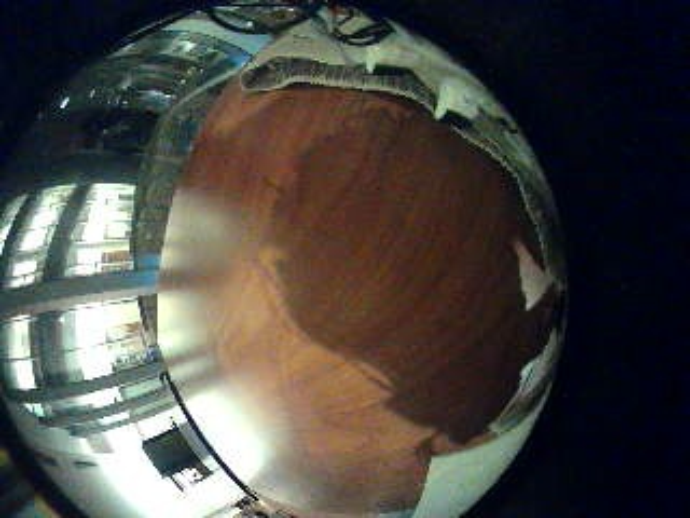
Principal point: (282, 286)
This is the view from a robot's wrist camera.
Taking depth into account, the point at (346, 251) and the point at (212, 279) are fourteen centimetres apart.
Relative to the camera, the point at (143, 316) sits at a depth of two hundred twenty-one centimetres.
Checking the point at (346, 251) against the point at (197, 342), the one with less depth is the point at (346, 251).
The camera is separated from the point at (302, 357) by ten centimetres.
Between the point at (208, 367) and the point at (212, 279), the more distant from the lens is the point at (208, 367).
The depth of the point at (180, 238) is twenty-three centimetres.
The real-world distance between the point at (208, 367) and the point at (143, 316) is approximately three hundred four centimetres.
